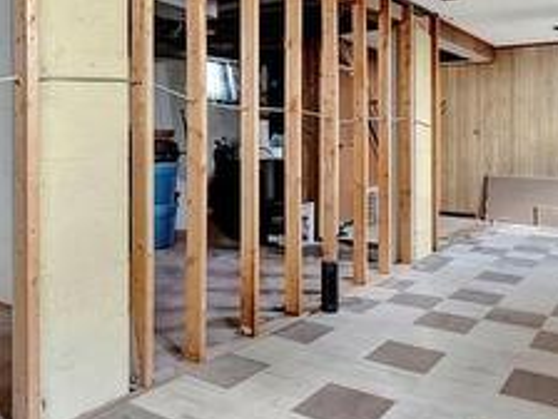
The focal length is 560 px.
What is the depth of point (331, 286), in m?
3.906
